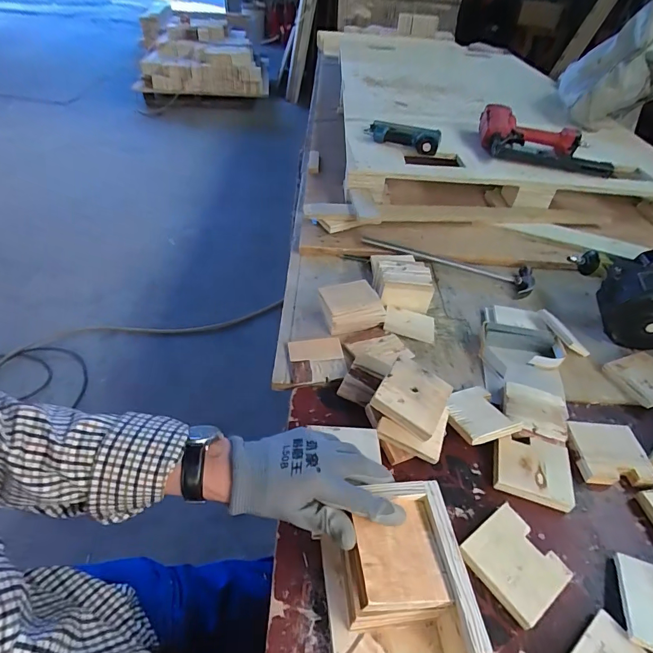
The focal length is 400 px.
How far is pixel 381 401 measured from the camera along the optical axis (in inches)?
20.36

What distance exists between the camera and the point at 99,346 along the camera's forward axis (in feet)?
4.386

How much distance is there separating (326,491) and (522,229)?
2.651 feet

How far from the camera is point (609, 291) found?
0.709m

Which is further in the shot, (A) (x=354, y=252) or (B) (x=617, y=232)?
(B) (x=617, y=232)

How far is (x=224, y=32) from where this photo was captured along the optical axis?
1964mm

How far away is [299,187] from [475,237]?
494 millimetres

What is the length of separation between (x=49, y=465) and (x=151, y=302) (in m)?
1.601

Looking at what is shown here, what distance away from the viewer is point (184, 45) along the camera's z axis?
1972 mm

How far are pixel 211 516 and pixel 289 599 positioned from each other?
0.710 meters

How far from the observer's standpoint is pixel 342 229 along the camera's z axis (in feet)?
2.897

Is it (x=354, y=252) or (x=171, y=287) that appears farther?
(x=171, y=287)

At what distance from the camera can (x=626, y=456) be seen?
535 mm

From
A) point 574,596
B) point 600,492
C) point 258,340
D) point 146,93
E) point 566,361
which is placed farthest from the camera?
point 146,93

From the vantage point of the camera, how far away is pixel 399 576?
1.134ft

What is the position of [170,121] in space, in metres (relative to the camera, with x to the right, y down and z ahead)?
(-0.930, -1.221, 2.383)

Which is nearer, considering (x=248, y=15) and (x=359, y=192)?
(x=359, y=192)

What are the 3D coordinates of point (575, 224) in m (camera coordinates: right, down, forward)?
(0.594, -0.242, 0.952)

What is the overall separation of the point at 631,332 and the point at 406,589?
0.608 metres

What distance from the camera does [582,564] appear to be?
1.482ft

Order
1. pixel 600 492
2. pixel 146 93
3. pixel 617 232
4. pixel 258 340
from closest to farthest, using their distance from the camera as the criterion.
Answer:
pixel 600 492, pixel 617 232, pixel 258 340, pixel 146 93

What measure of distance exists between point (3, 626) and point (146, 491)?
0.416ft

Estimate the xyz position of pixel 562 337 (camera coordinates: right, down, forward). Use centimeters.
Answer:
(40.2, 1.9, 68.2)
